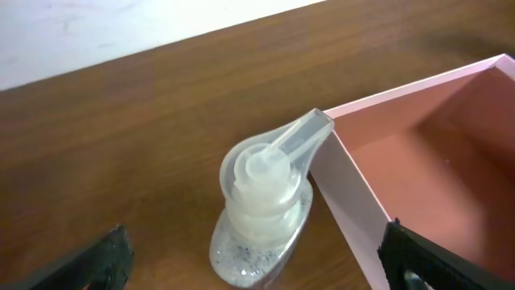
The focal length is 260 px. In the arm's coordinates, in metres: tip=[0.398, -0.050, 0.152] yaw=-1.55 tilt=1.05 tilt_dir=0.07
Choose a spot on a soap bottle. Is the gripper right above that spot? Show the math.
Soap bottle: at (261, 185)
Going straight down, the gripper lands at: (264, 268)
Gap right in the picture ≈ 0.002 m
Gap up in the picture ≈ 0.024 m
Picture right, in the arm's axes = (cos(yaw), sin(yaw)) = (cos(-1.55), sin(-1.55)) = (0.021, -1.000)
Picture up, in the arm's axes = (-sin(yaw), cos(yaw)) = (1.000, 0.021)
Move = gap right * picture right + gap up * picture up = 0.002 * (0.021, -1.000) + 0.024 * (1.000, 0.021) = (0.024, -0.001) m
Goal = tip + move = (0.398, -0.050) + (0.024, -0.001) = (0.422, -0.051) m
Distance to move = sqrt(0.024^2 + (-0.001)^2) = 0.024 m
Lined up (within 0.02 m)? 0.024 >= 0.02, so no
